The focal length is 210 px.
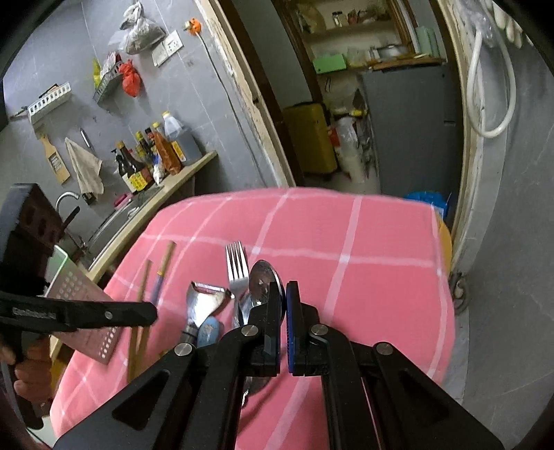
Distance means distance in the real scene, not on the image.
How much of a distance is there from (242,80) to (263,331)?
72.2 centimetres

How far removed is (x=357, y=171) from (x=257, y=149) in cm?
104.9

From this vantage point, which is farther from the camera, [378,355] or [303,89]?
[303,89]

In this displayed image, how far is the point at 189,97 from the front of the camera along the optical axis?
63.3 cm

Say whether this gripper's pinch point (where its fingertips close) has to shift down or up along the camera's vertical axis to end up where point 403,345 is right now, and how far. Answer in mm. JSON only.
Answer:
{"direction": "down", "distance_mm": 47}

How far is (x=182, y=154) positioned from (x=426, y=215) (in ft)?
2.623

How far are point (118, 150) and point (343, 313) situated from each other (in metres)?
1.096

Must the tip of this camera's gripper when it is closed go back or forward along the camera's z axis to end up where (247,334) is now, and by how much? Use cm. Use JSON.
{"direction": "back", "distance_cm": 5.5}

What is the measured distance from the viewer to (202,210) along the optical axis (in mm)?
351

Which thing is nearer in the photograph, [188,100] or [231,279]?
[231,279]

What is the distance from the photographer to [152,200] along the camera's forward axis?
2.035ft

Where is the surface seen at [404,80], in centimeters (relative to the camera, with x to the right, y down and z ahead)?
(52.0, -63.1, 58.9)

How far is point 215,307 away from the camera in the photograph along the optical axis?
20.7cm

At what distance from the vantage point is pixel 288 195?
0.306m

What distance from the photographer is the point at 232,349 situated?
0.212ft

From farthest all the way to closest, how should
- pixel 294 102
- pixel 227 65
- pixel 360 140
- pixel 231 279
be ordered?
pixel 294 102, pixel 360 140, pixel 227 65, pixel 231 279

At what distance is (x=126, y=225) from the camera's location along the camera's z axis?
1.828 feet

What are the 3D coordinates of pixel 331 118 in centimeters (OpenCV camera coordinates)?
(41.5, -90.8, 146.6)

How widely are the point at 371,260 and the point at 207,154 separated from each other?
30.96 inches

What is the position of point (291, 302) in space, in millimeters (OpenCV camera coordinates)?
(6, 32, 95)

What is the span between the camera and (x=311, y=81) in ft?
4.559

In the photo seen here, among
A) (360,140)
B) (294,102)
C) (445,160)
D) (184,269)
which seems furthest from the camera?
(294,102)

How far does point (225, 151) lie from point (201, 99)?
0.232m

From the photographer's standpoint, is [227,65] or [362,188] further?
[362,188]

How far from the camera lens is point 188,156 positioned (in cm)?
73.6

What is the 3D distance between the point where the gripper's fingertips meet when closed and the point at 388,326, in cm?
9.3

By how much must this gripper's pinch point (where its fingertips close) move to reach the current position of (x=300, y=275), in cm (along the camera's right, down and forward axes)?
(2.0, 0.4, 7.6)
